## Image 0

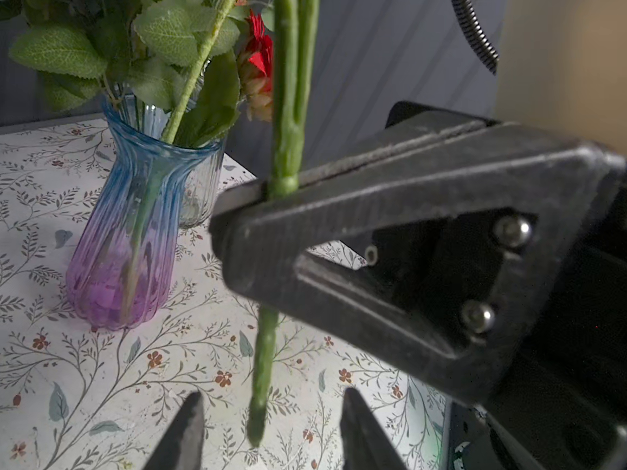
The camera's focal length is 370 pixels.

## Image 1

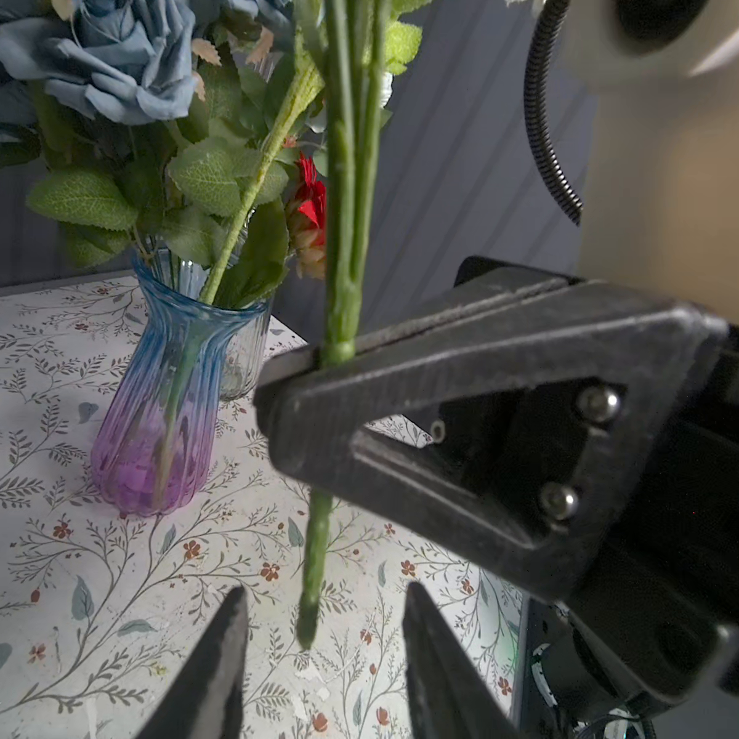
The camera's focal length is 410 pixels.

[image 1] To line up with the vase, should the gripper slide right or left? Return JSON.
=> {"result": "left"}
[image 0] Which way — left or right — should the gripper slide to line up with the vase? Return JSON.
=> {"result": "left"}
